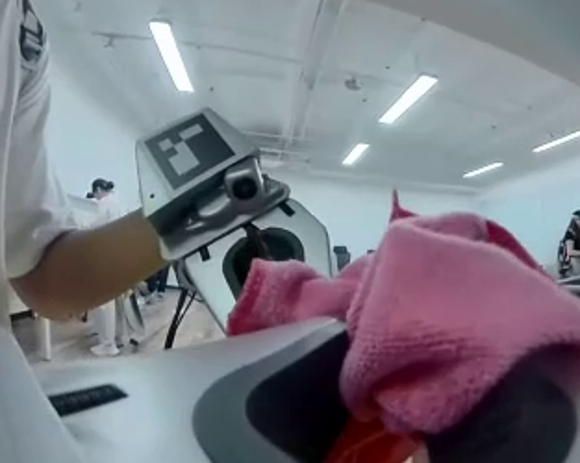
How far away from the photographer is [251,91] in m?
3.995

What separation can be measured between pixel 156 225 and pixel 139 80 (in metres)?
4.458

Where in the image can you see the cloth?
(447, 319)

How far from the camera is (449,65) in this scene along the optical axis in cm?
268.1

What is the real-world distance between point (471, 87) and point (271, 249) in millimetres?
4263

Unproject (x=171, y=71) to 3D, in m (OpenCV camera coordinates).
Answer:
(-1.332, -1.560, 2.695)

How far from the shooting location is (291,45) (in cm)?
275.9

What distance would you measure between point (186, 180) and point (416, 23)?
3176 mm

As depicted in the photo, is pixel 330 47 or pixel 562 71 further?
pixel 330 47

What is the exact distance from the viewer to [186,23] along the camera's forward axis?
2583mm

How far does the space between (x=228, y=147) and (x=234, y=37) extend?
132.09 inches

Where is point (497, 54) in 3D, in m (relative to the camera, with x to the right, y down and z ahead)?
(2.366, -2.088, 2.242)

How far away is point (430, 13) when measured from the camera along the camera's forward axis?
820 millimetres

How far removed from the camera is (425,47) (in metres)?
2.481

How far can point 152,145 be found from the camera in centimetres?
19.9

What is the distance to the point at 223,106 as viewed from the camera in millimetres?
4528

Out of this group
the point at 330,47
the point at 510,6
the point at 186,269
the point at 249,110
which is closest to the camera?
the point at 186,269

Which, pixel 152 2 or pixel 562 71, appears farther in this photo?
pixel 152 2
